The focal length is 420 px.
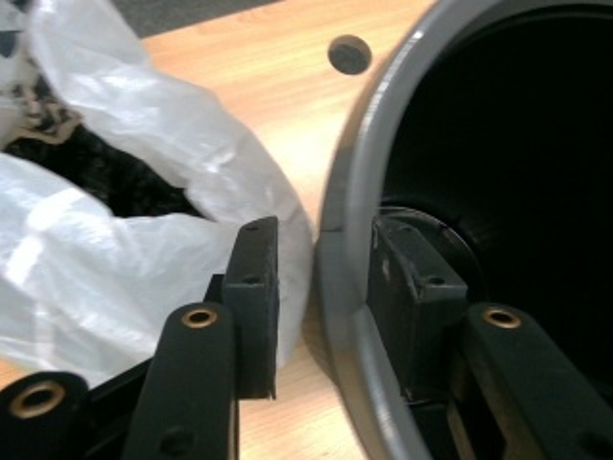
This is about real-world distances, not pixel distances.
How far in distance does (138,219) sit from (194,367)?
0.147 m

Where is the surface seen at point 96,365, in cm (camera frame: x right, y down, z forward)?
(-12.0, 7.8, 23.0)

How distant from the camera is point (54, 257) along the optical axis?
18.1 cm

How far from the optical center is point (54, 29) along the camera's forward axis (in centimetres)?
19.5

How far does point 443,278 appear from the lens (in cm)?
7.7

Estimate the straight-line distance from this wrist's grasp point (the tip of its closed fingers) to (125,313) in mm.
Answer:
123

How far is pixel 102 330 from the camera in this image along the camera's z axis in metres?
0.190

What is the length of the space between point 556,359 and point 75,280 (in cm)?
18.8

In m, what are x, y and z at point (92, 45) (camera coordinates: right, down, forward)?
(-0.112, -0.097, 0.211)

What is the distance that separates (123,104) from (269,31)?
309mm

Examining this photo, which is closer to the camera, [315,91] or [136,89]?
[136,89]

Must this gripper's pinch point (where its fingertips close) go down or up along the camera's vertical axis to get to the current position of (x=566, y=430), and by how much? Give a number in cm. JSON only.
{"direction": "down", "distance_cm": 1.7}

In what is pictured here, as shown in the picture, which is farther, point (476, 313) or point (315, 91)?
point (315, 91)

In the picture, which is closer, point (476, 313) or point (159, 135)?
point (476, 313)

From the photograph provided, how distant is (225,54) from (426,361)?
0.431 m

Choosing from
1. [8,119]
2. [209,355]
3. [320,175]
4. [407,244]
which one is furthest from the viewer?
[320,175]

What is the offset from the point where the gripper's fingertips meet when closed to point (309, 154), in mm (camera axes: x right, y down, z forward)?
(-2, -85, 317)

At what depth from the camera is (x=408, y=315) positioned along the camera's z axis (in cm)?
7.9

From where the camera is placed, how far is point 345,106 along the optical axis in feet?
1.469

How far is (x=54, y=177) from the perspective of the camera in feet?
0.609

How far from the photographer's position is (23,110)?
271 millimetres

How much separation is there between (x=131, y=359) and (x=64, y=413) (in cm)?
18.6

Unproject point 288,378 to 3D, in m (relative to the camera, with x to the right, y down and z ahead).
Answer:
(-0.017, 0.136, 0.380)

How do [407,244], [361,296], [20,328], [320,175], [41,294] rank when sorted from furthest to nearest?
[320,175]
[20,328]
[41,294]
[361,296]
[407,244]

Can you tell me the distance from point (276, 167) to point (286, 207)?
0.029m

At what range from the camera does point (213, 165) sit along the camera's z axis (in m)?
0.189

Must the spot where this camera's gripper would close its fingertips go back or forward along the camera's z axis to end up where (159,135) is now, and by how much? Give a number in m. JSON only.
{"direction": "forward", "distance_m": 0.071}
